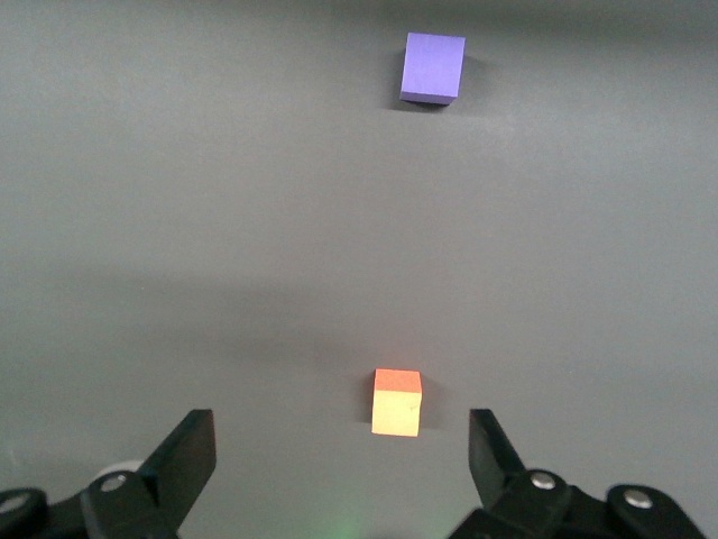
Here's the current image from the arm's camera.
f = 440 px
the orange block at (397, 387) measured width: 58 millimeters
farther one between the orange block at (397, 387) and the purple block at (434, 56): The orange block
the orange block at (397, 387) length: 82 millimeters
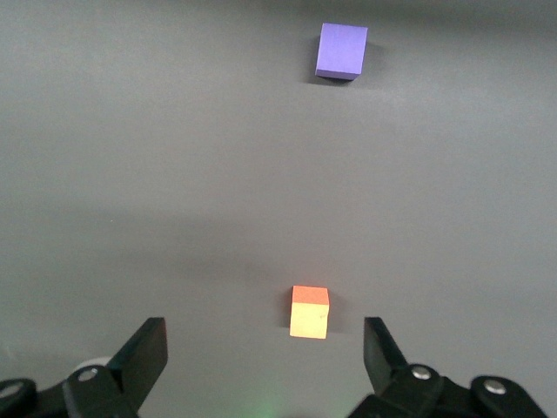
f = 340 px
farther one between the orange block at (310, 300) and the purple block at (343, 43): The orange block
